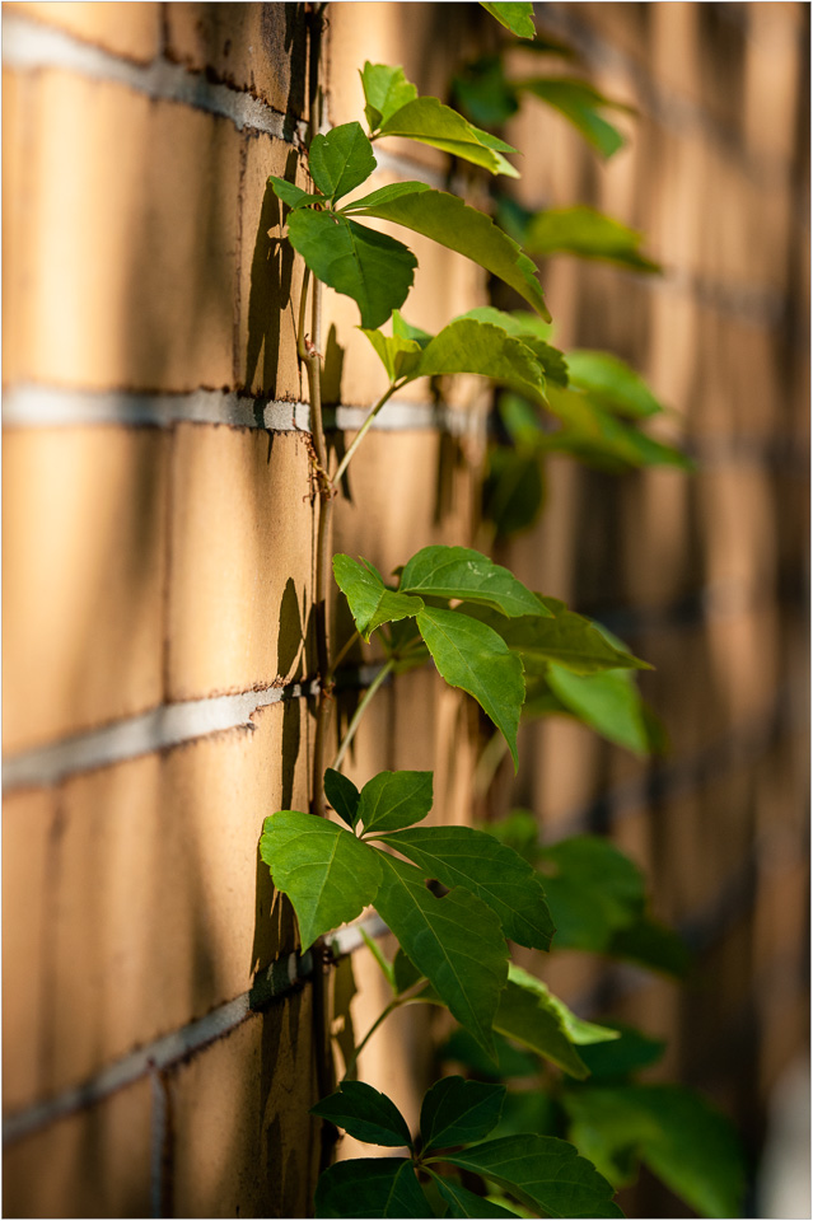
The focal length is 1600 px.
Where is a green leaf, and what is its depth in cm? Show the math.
Location: (447, 944)
Endpoints: (383, 852), (493, 1053)
Size in pixels = √((493 − 383)² + (1053 − 852)²) = 229 px
True size ≈ 4.9 cm
Depth = focal length × true size ÷ size in pixels = 1600 × 4.9 ÷ 229 = 34.2 cm
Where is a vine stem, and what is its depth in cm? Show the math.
Location: (361, 711)
Endpoints: (333, 767), (391, 658)
Size in pixels = √((391 − 333)² + (767 − 658)²) = 123 px
True size ≈ 3.2 cm
Depth = focal length × true size ÷ size in pixels = 1600 × 3.2 ÷ 123 = 41.6 cm
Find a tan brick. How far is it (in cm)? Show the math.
Location: (168, 887)
Endpoints: (57, 1089), (271, 707)
Size in pixels = √((271 − 57)² + (1089 − 707)²) = 438 px
True size ≈ 9.9 cm
Depth = focal length × true size ÷ size in pixels = 1600 × 9.9 ÷ 438 = 36.2 cm
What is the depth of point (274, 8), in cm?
38.5
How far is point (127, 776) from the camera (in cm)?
34.9
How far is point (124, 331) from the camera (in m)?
0.340
